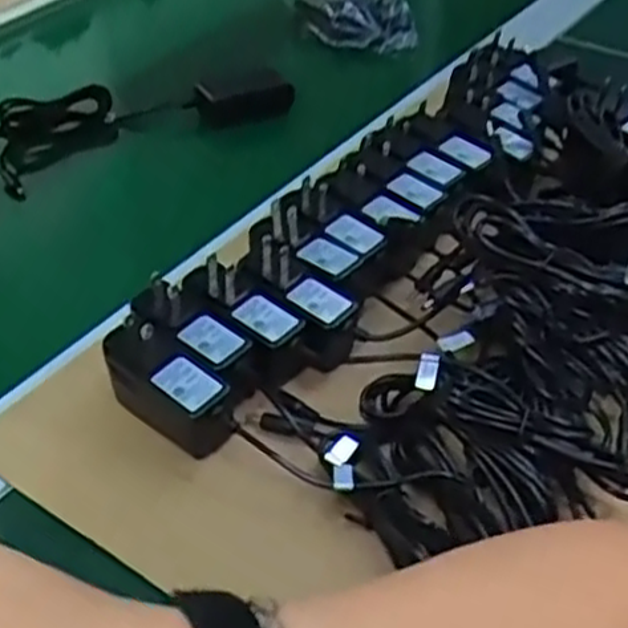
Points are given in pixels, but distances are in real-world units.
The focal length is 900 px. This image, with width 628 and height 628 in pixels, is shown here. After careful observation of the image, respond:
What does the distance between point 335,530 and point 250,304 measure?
0.131 m

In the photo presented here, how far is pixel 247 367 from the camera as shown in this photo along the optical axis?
0.454 m

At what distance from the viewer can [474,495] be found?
0.412 meters

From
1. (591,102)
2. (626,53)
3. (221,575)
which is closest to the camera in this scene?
(221,575)

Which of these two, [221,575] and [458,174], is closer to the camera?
[221,575]

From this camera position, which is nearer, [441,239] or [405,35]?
[441,239]

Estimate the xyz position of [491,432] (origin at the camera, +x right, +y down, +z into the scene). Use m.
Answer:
(0.083, 0.055, 0.420)

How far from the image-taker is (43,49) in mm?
1038

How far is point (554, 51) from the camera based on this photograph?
2.803 feet

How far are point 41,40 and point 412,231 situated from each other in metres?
0.693

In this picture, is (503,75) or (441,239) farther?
(503,75)

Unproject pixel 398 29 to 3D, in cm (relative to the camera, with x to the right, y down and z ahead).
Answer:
(7.7, -25.9, 83.9)

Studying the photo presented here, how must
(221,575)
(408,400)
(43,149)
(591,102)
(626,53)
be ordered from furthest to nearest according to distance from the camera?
(626,53) → (43,149) → (591,102) → (408,400) → (221,575)

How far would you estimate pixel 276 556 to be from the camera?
16.51 inches

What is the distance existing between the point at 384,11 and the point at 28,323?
21.03 inches

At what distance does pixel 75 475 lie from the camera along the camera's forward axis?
0.435 metres

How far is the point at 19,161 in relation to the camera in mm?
738

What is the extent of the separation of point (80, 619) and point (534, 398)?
282 millimetres

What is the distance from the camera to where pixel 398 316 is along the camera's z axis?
1.639 ft

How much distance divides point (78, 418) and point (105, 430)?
0.014 m

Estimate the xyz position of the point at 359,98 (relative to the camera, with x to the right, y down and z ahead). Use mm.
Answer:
(45, -216, 920)

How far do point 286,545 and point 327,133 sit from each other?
0.635 metres

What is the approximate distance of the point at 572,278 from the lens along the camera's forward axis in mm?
460
